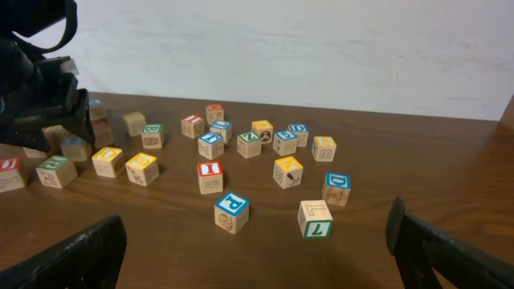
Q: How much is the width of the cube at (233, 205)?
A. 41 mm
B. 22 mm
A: A.
